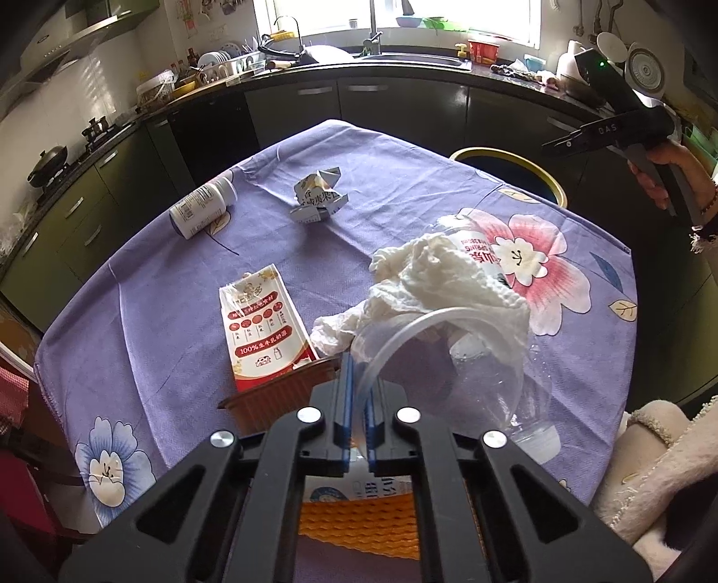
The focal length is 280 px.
- what's the real distance pixel 304,193 to pixel 357,385
Reply in plain English.
- About 22.1cm.
- Estimate how far from the lens pixel 302,174 is. Reply in plain English.
- 35.0cm from the camera.
- Estimate the camera's range to pixel 143,150. Reply in plain English.
- Around 110.4cm.
- Depth to pixel 333,176, please. Reply in plain English.
- About 29.1cm from the camera.
- distance from camera to pixel 304,193? Reply in plain English.
- About 26.5cm from the camera.
- State how much farther from the camera pixel 257,239 is than pixel 203,379. Reply in plain English.
- It's 9.0cm deeper.
- Please report the distance between the lens and pixel 357,385. Reply in plain English.
- Around 9.9cm.
